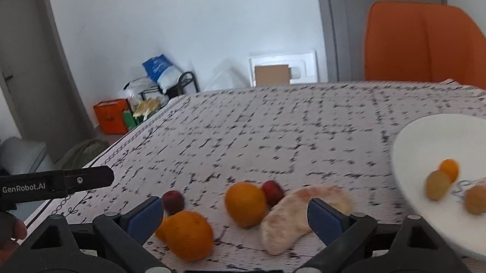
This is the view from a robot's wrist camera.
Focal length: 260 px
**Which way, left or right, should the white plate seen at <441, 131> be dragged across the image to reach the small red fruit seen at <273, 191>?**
left

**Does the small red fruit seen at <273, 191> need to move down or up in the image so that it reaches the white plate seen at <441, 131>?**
up

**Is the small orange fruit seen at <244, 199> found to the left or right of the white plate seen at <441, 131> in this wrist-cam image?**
left

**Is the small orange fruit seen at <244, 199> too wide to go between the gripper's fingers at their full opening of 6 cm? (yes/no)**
no

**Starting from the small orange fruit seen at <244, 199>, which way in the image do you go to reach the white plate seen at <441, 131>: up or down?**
up

